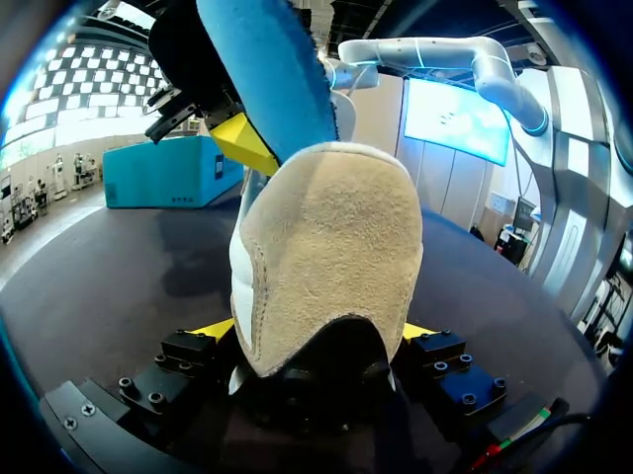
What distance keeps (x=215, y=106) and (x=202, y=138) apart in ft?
0.875

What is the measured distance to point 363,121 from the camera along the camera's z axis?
1.887m

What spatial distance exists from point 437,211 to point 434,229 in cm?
225.3

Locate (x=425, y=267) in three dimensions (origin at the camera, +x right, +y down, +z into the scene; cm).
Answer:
(15.0, 3.4, 25.4)

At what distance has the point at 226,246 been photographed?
9.57 inches

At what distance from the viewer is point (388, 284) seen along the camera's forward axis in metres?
0.061

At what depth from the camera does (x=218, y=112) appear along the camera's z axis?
97 mm

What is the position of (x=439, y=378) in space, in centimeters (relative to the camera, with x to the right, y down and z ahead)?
(4.1, 4.5, 4.8)

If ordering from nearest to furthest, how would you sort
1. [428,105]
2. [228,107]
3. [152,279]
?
[228,107] → [152,279] → [428,105]

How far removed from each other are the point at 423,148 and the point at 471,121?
69.2 centimetres

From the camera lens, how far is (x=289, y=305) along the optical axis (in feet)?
0.199

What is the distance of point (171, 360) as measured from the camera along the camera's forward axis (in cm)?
5.4

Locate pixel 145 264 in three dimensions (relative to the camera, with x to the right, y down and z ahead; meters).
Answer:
(-0.189, 0.025, 0.177)

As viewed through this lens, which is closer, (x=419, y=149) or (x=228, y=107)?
(x=228, y=107)

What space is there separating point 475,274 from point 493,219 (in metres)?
2.886

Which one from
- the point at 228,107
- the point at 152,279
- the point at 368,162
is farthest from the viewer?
the point at 152,279

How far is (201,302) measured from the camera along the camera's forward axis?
150 millimetres

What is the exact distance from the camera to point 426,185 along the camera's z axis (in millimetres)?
2145

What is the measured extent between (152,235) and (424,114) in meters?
2.146

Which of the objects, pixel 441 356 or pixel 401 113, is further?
pixel 401 113

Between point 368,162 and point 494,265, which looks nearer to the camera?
point 368,162

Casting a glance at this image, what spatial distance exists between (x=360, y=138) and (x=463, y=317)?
2174 millimetres

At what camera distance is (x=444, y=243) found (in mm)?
350
